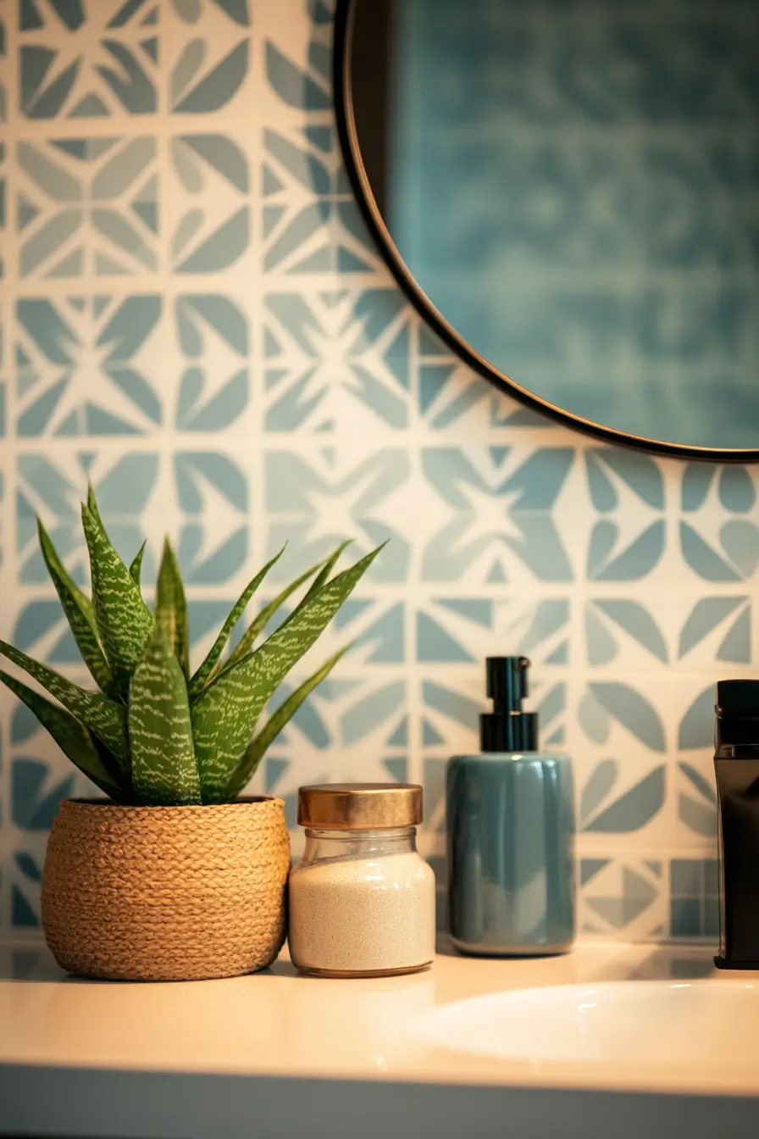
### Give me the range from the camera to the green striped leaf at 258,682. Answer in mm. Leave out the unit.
1008

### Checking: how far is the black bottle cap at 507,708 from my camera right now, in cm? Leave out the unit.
106.6

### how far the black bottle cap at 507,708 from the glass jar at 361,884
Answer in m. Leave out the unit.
0.147

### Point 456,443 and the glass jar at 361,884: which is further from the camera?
point 456,443

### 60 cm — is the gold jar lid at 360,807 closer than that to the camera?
No.

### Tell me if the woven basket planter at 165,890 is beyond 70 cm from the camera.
Yes.

